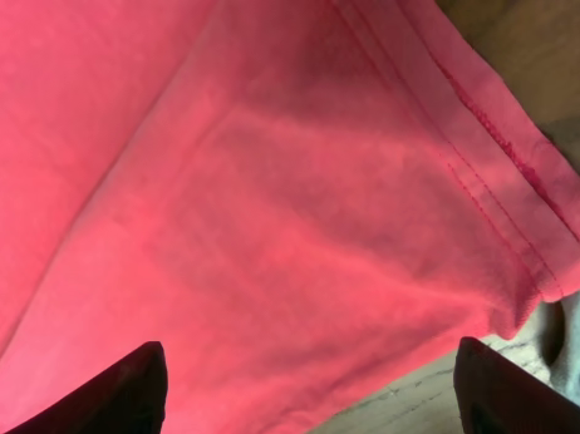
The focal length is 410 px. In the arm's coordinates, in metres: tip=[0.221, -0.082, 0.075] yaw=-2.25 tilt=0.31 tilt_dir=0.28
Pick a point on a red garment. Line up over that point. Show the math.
Red garment: at (249, 181)
Going straight down, the gripper lands at: (358, 258)
Error right in the picture ≈ -0.049 m
Error up in the picture ≈ 0.031 m
Picture right, in the arm's axes = (cos(yaw), sin(yaw)) = (cos(-2.25), sin(-2.25)) = (-0.628, -0.778)
Picture up, in the arm's axes = (-sin(yaw), cos(yaw)) = (0.778, -0.628)
Move = error right · picture right + error up · picture up = -0.049 · (-0.628, -0.778) + 0.031 · (0.778, -0.628) = (0.055, 0.019) m
Target = tip + move = (0.221, -0.082) + (0.055, 0.019) = (0.276, -0.063) m
Distance to move = √(0.055² + 0.019²) = 0.058 m
Lined up before moving (within 0.02 m)? 0.058 ≥ 0.02, so no
